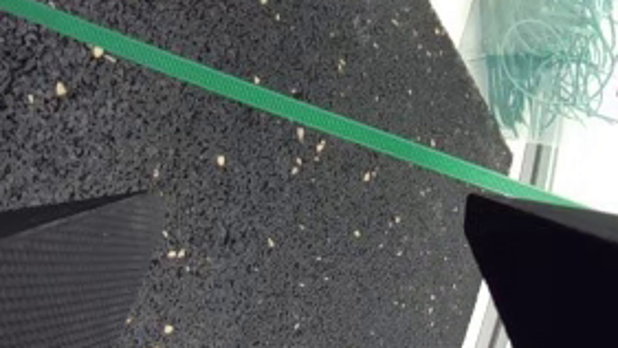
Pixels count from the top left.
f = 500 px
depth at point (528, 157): 61.3cm.
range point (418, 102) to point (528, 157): 32.8cm.
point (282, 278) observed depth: 26.6cm.
